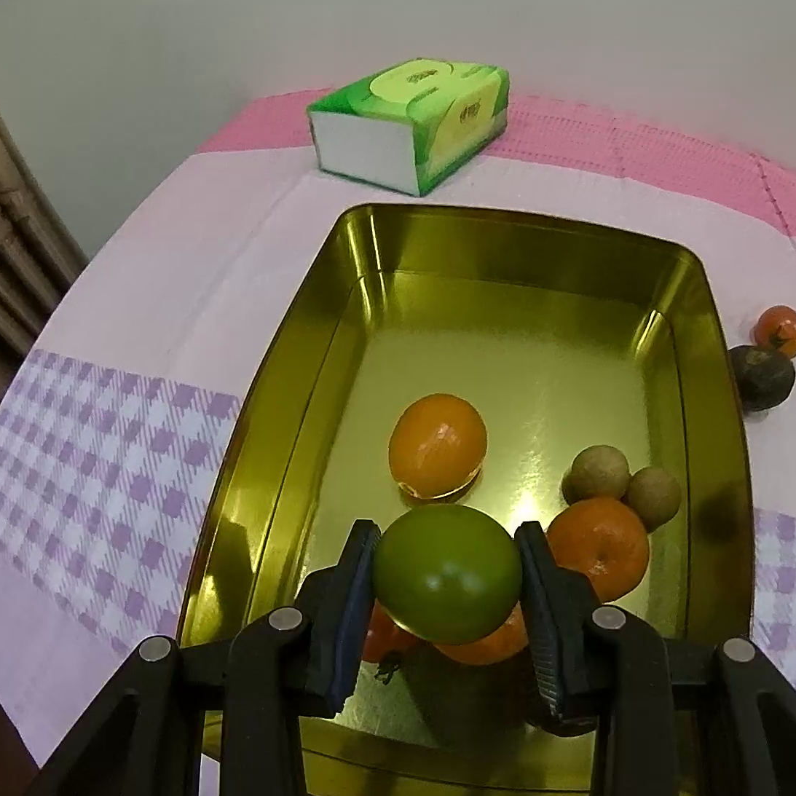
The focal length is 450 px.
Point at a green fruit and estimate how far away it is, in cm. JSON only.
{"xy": [448, 576], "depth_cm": 9.2}
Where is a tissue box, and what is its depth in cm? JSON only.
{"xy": [400, 129], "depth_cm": 23.5}
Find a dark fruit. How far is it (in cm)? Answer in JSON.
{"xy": [764, 375], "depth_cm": 17.6}
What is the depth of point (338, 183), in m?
0.29
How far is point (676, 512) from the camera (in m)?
0.16
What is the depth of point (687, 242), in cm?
25.6
